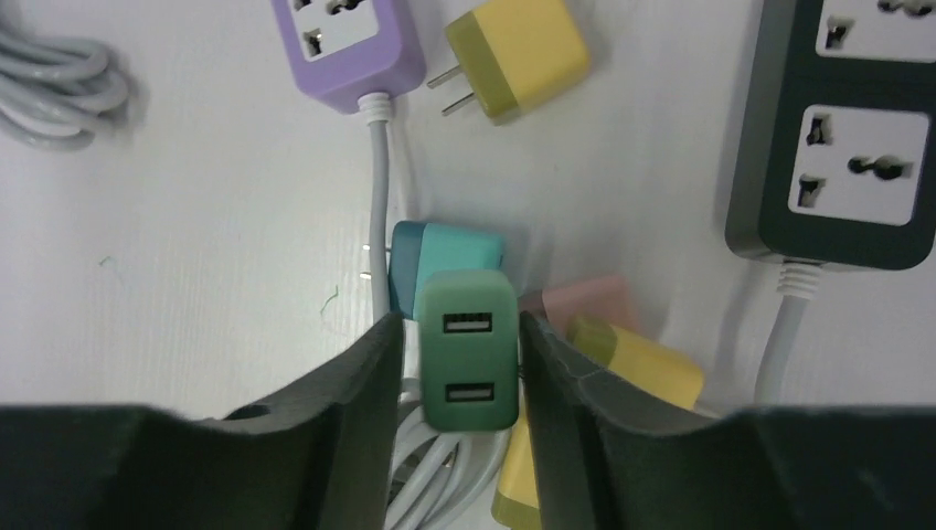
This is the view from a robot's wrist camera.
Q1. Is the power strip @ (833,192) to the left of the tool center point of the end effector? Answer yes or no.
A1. no

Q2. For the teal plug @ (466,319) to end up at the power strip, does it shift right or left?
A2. right

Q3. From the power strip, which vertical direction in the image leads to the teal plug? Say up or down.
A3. down

